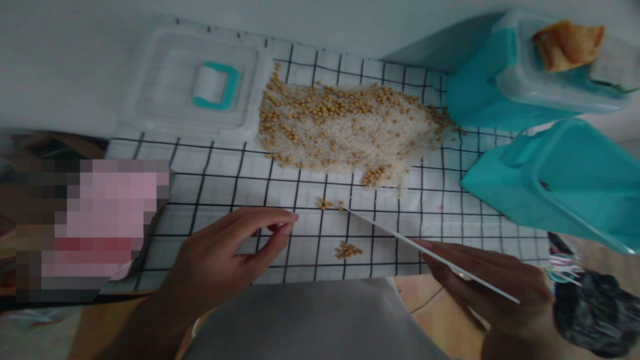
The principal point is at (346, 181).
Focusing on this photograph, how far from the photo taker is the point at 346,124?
21.1 centimetres

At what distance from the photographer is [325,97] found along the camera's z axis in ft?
0.708

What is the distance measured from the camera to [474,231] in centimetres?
25.9

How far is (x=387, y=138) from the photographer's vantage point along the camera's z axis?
9.25 inches

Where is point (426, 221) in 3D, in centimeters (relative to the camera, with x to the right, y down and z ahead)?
(12.4, 8.2, 24.5)

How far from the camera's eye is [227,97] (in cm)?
20.8

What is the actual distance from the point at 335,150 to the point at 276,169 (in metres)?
0.087

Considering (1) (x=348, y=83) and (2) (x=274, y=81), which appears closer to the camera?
(2) (x=274, y=81)

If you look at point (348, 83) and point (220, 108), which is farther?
point (348, 83)

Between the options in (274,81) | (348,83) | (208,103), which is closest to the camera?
(208,103)

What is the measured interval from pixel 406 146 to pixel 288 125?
176 mm

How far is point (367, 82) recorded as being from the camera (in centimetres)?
25.9

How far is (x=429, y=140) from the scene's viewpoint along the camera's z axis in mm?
258

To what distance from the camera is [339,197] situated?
0.226 meters

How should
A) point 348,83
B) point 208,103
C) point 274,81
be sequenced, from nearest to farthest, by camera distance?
point 208,103 → point 274,81 → point 348,83

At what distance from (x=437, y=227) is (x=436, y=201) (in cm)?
5.5

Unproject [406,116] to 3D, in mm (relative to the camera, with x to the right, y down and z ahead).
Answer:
(87, -125, 228)

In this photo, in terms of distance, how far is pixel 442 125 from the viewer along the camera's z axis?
0.849ft

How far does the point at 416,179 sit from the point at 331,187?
13.7 cm

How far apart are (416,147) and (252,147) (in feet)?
0.793

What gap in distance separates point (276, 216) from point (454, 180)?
0.276 metres

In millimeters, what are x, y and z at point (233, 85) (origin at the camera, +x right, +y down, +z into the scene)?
(-152, -171, 212)

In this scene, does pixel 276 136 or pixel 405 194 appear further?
pixel 405 194
